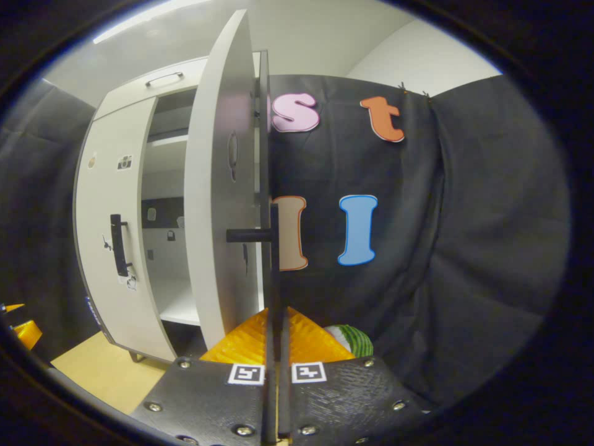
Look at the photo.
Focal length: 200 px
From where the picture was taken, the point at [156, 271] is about 57.6 centimetres away.
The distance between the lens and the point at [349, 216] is 70.6 centimetres.
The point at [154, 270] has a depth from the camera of 57.4 centimetres.
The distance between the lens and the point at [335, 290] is 74.8 centimetres.
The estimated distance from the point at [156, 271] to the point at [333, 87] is 111.2 centimetres.
